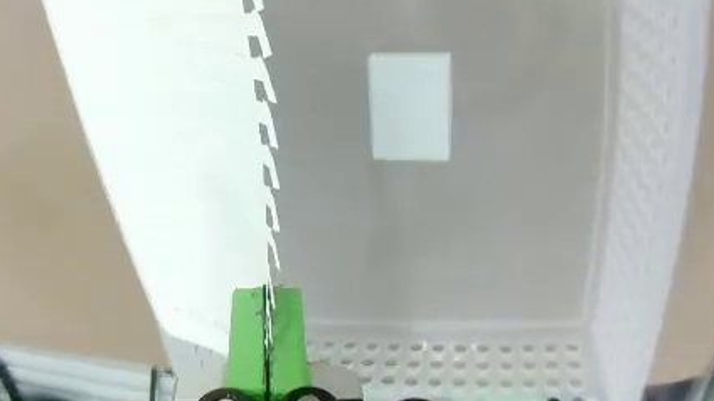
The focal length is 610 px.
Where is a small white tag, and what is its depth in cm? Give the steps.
Position in the image: (410, 106)
Opposite edges: (369, 107), (452, 107)
Size in the image = 452 - 369 = 83 px
Physical size ≈ 3.6 cm
Distance from the camera = focal length × physical size / size in the image = 610 × 3.6 / 83 = 26.5 cm
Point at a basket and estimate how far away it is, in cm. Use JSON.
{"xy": [659, 78], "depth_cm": 18.5}
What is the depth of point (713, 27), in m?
0.214
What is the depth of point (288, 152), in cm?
28.9
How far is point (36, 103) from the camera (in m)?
0.319
